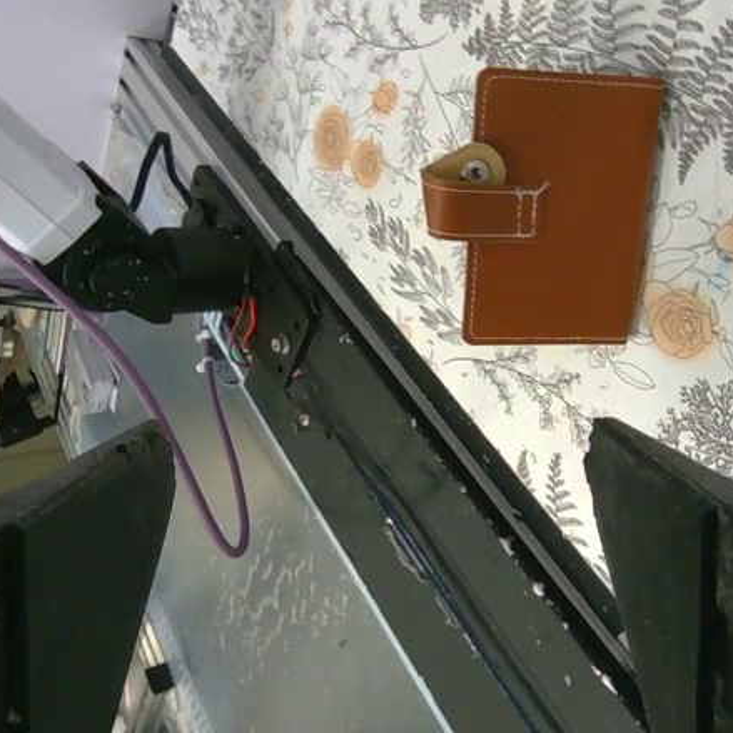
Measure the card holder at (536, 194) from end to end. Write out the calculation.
Actual size ~ 10.2 cm
Opposite edges: (530, 343), (546, 73)
Size in pixels = sqrt((546 - 530)**2 + (343 - 73)**2) = 270 px
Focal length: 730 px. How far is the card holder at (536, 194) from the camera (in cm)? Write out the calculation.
Depth = focal length * actual size / size in pixels = 730 * 10.2 / 270 = 27.6 cm
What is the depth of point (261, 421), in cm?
55.1
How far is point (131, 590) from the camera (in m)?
0.121
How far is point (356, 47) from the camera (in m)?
0.425
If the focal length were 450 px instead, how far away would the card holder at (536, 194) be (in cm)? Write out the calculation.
Depth = focal length * actual size / size in pixels = 450 * 10.2 / 270 = 17.0 cm
